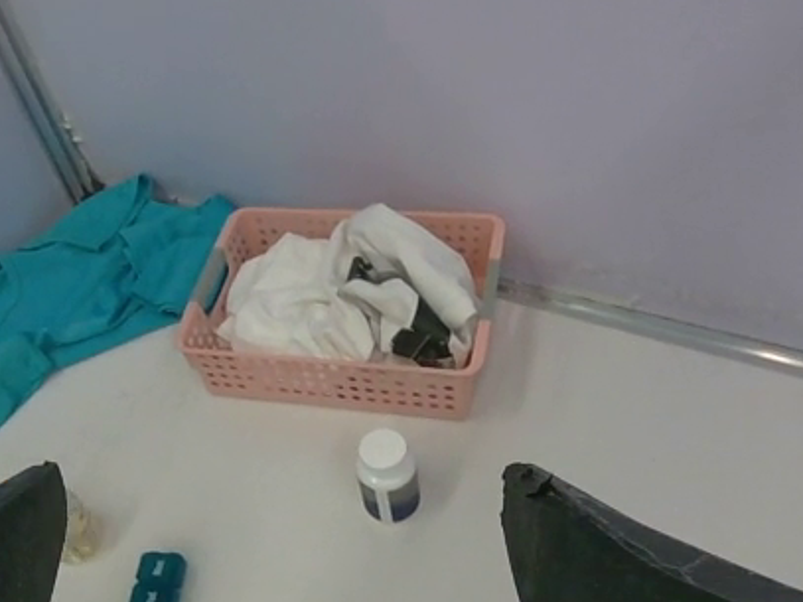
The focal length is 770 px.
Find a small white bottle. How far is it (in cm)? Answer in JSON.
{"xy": [385, 462], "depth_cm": 61.8}
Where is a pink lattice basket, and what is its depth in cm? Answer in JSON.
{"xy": [367, 387], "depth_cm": 72.1}
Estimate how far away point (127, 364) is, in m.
0.858
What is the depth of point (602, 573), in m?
0.102
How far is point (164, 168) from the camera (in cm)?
100.5
